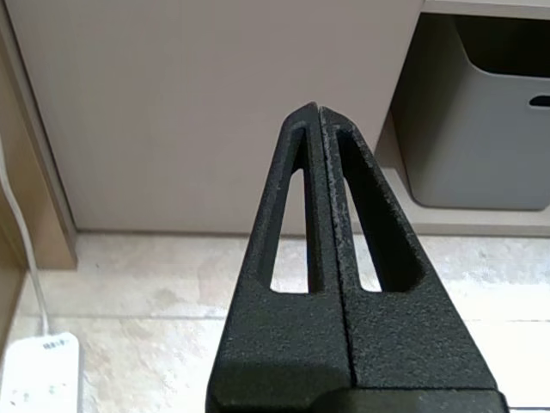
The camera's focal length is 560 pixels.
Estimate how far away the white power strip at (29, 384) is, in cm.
70.0
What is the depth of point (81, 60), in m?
0.592
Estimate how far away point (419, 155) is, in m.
0.852
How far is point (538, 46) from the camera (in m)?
0.942
